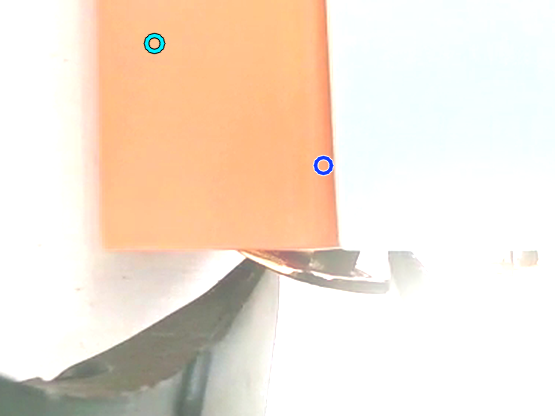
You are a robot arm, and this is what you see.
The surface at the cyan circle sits 0.109 m from the camera.
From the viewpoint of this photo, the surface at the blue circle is 0.076 m away.
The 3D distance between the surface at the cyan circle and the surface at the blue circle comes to 0.050 m.
